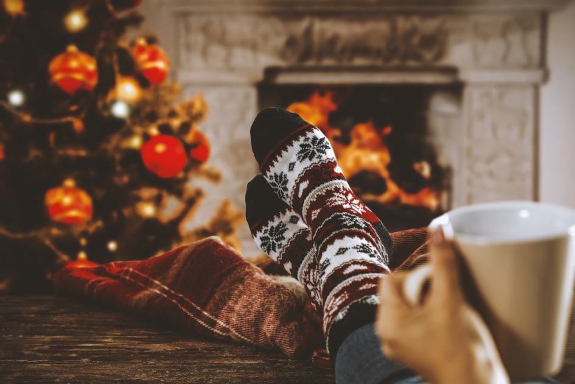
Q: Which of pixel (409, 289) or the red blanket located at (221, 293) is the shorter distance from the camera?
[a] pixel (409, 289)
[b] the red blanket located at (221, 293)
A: a
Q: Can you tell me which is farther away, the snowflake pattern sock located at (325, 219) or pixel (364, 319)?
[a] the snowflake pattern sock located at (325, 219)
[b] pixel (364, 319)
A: a
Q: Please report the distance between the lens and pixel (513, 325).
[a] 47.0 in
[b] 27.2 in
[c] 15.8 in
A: b
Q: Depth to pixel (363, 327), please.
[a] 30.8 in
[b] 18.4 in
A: a
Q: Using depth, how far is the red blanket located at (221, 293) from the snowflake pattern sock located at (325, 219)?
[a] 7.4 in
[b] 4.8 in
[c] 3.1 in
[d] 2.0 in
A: a
